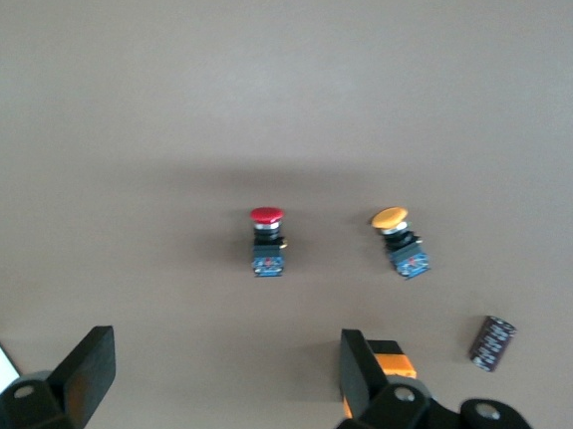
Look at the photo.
<question>The small black cylinder near <493, 341> length?
A. 64 mm B. 37 mm</question>
<answer>A</answer>
